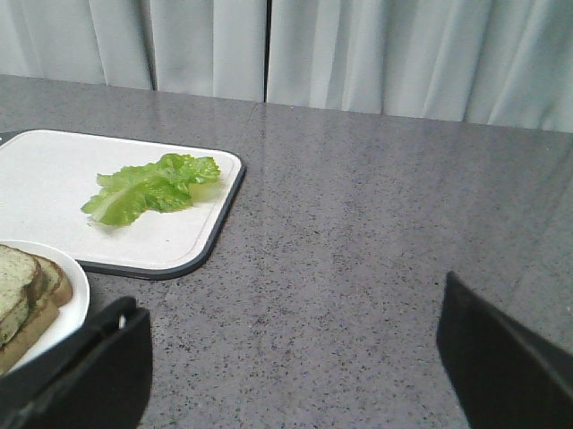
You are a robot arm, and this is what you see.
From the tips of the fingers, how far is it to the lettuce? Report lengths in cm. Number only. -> 39.3
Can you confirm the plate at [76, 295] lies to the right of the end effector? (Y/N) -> N.
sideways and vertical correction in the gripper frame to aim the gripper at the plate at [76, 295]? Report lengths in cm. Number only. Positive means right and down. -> -16.7, 11.9
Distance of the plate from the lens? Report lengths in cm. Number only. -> 35.0
